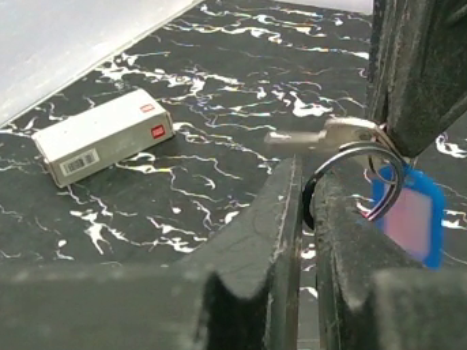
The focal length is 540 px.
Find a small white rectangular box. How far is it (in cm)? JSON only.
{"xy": [104, 136], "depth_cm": 47.8}
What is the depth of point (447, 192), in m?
0.43
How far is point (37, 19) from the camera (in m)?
0.61
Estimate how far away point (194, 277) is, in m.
0.03
